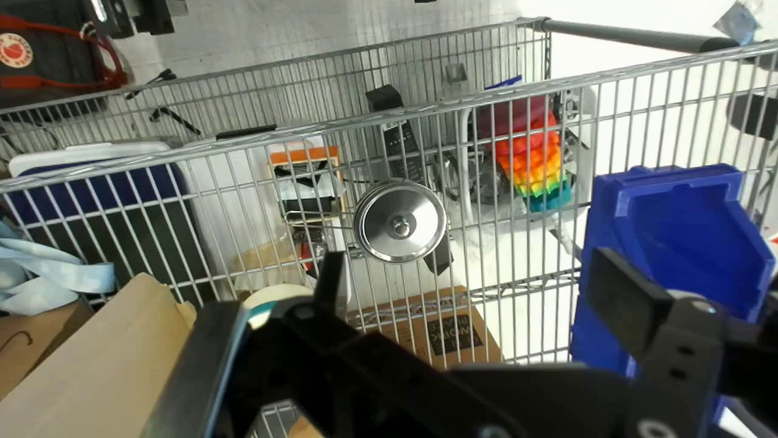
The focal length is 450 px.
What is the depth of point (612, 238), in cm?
47.2
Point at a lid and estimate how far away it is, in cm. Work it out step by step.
Pixel: (401, 213)
Opposite edges: (356, 212), (444, 231)
Size in pixels = √((444 − 356)² + (231 − 212)²) = 90 px
True size ≈ 10.5 cm
Depth = focal length × true size ÷ size in pixels = 450 × 10.5 ÷ 90 = 52.5 cm
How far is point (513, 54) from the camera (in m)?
1.091
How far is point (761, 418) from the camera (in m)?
0.111
